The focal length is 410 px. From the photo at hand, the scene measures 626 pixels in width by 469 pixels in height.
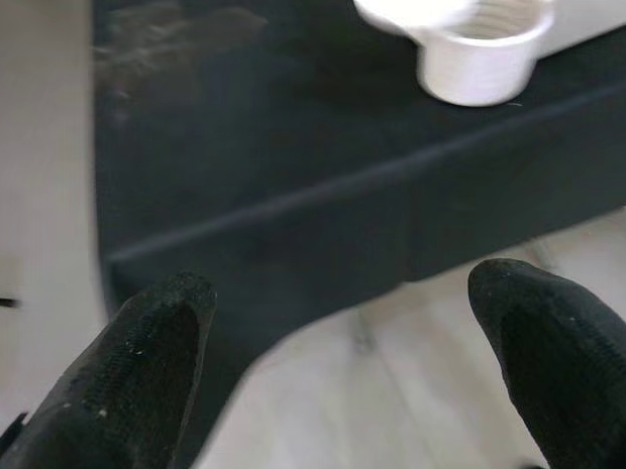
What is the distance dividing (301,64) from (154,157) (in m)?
0.139

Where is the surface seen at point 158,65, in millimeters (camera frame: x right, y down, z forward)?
(-138, -151, 364)

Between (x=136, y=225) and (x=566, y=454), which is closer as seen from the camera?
(x=566, y=454)

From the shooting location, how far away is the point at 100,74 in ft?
1.202

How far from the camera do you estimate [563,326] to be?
0.069 metres

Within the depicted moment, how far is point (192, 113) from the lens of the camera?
32.1cm

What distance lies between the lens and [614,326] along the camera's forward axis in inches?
2.56

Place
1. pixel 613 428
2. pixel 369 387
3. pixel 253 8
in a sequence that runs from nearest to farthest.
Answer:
pixel 613 428
pixel 253 8
pixel 369 387

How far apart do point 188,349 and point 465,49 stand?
0.239 meters

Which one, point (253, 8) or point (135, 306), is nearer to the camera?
point (135, 306)

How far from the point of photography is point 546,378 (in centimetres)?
7.2

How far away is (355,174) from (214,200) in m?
0.094

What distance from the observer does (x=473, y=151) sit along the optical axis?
27.1 cm

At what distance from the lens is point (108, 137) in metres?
0.315

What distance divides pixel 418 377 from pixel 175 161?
2.310ft

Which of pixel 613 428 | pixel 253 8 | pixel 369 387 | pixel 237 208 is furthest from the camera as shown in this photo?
pixel 369 387

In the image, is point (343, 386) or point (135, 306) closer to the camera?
point (135, 306)

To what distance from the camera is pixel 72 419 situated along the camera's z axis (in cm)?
5.6

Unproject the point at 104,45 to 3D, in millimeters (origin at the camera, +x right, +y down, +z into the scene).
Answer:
(-205, -186, 402)

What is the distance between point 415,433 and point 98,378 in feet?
2.699

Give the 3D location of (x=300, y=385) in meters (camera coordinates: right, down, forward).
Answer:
(-0.027, 0.310, 0.843)

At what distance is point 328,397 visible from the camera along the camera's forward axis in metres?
0.824

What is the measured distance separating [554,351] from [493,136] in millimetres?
231
